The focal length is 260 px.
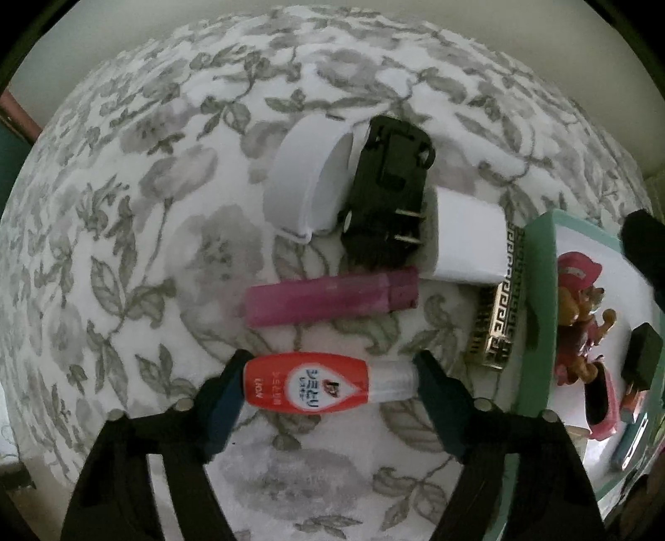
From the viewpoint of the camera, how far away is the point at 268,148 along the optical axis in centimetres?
14.3

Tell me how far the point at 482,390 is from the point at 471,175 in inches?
5.05

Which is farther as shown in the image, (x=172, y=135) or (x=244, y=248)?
(x=172, y=135)

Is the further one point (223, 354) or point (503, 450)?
point (223, 354)

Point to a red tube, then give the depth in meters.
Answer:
(307, 386), 0.091 meters

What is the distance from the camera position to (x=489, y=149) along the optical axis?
142mm

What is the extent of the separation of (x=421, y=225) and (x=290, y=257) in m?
0.065

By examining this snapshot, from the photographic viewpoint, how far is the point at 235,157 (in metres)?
0.143

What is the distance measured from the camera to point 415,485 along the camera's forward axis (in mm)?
98

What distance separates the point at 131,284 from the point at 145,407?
7.6 centimetres

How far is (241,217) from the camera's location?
132 millimetres

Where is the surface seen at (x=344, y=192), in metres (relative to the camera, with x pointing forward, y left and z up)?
(0.120, -0.006, 0.037)

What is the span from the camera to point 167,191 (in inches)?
5.45

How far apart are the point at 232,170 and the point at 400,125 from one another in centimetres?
9.9

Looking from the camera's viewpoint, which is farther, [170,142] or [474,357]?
[170,142]

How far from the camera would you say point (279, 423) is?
0.355 ft

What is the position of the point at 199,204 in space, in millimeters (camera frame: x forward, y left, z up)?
(135, 79, 40)

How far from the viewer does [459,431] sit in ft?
0.203

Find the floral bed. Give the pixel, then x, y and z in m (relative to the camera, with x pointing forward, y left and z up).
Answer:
(124, 250), at (0.130, 0.139, 0.016)
